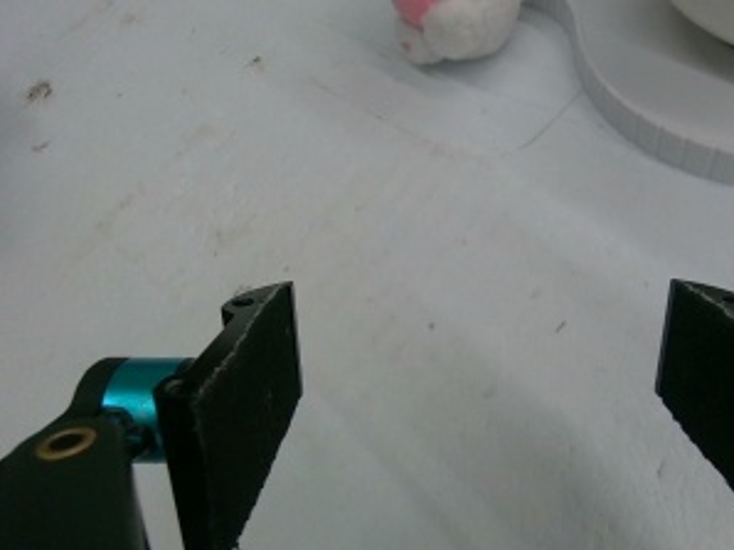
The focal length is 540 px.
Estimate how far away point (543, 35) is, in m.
0.242
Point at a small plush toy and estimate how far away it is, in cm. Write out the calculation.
Position in the image: (451, 30)
Edge pixels: (397, 32), (511, 32)
Span in pixels = 511 - 397 = 114 px
Real span ≈ 4.8 cm
Distance = focal length * real span / span in pixels = 540 * 4.8 / 114 = 22.7 cm
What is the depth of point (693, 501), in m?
0.146
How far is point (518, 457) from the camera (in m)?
0.163
